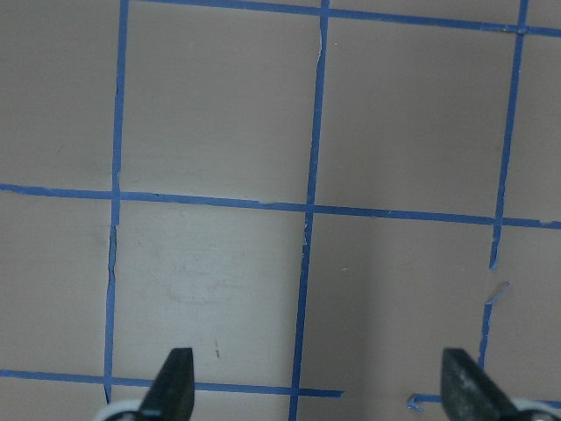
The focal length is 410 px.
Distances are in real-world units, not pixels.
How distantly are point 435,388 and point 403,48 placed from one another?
0.44 metres

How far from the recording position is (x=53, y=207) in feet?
1.64

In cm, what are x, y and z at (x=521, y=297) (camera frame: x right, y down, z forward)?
(30.9, 11.1, 52.6)

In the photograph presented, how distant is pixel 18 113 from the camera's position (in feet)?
1.60

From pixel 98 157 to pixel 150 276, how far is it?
160 millimetres

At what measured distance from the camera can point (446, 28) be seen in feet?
1.62

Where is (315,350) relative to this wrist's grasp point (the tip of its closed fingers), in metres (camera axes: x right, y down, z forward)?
(0.029, 0.121, 0.365)

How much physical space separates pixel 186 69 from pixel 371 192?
271mm

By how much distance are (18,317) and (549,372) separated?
69.1 centimetres

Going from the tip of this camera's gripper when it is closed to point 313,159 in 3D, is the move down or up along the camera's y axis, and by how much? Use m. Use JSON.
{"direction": "up", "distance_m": 0.123}

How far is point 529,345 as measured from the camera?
20.94 inches

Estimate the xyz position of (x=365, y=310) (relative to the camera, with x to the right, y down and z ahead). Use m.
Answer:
(0.106, 0.127, 0.522)

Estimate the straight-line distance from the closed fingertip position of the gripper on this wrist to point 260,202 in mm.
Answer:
355

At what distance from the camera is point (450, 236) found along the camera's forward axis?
516mm

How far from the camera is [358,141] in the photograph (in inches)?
19.82

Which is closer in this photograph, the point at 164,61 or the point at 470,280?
the point at 164,61

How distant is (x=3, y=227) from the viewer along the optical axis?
50.0 cm

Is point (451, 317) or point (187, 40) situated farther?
point (451, 317)

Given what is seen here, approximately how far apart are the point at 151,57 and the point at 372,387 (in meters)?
0.50

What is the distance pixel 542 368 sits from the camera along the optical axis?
53.5 centimetres

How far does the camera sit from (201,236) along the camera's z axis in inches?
20.01

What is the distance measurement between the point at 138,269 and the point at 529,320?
1.666 feet

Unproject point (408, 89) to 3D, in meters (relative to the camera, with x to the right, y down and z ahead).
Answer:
(0.154, -0.150, 0.499)

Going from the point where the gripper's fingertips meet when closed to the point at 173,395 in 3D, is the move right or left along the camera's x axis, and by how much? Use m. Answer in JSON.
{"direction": "left", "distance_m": 0.045}
